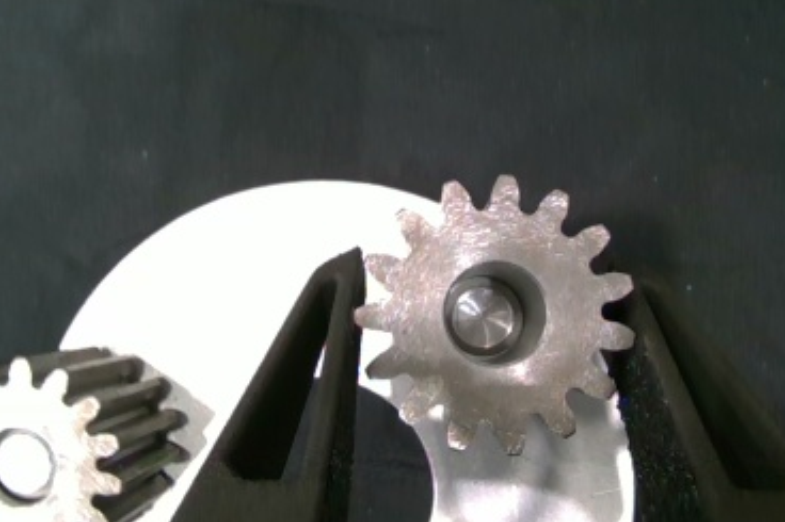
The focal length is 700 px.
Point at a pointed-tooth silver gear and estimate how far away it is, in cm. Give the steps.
Position in the image: (502, 252)
Endpoints: (357, 314), (600, 314)
Size in the image = 600 − 357 = 243 px
Real size ≈ 3.6 cm
Distance from the camera = focal length × real size ÷ size in the image = 700 × 3.6 ÷ 243 = 10.4 cm
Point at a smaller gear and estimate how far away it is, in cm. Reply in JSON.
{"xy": [52, 461], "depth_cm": 13.0}
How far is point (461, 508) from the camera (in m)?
0.155
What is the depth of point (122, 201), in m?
0.164
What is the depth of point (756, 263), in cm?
15.4
